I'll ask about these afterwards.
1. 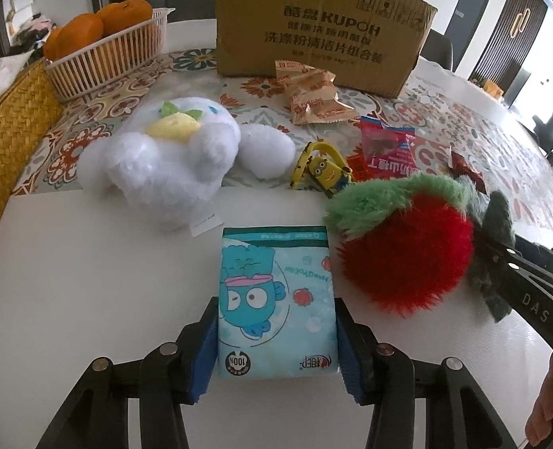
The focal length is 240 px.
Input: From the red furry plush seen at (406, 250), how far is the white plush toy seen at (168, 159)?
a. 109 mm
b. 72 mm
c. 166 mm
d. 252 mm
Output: a
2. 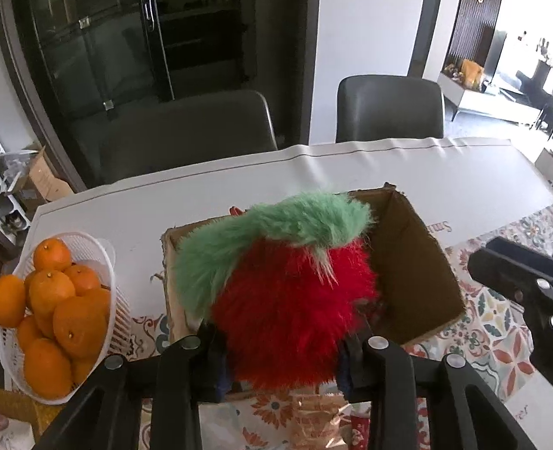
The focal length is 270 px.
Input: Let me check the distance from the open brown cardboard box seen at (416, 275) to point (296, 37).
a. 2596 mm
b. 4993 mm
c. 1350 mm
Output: c
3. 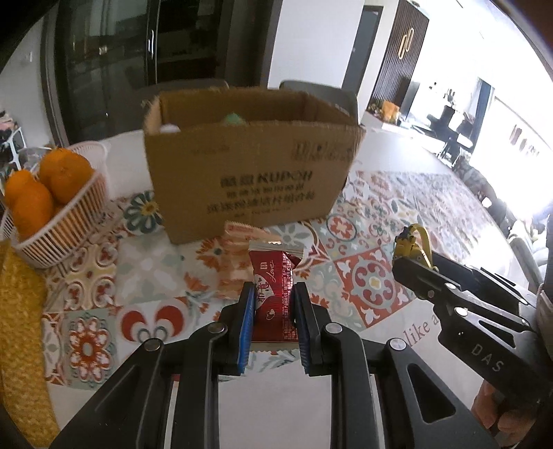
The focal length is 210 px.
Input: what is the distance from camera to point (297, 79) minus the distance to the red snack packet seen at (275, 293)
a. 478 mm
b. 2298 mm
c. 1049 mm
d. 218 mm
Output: c
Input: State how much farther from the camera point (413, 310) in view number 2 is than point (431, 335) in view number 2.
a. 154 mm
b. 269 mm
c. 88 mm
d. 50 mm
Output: c
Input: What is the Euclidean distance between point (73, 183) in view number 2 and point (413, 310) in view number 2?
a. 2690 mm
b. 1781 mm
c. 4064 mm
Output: b
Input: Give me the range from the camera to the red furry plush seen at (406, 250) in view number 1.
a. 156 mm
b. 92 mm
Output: b
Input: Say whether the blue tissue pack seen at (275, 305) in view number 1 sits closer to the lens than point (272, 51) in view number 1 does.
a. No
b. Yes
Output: b
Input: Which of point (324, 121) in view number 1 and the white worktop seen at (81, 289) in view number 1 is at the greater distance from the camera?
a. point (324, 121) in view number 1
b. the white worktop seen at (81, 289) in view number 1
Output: a
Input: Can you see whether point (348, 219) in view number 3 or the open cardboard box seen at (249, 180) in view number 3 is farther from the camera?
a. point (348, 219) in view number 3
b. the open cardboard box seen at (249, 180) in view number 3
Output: a
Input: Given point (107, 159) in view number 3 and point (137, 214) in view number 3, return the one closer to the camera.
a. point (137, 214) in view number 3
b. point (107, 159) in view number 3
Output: a
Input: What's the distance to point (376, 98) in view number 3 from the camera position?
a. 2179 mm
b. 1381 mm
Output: a
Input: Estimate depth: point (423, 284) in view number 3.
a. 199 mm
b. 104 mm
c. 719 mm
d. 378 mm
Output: b
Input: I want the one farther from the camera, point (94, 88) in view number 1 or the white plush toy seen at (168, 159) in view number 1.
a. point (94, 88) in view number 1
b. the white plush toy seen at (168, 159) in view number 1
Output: a
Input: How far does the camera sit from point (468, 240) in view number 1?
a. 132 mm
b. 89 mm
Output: b
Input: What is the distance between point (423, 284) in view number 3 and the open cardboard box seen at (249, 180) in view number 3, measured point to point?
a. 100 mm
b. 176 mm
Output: b
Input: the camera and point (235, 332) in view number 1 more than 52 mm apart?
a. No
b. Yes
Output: b
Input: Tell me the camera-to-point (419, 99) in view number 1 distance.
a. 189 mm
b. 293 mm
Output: b
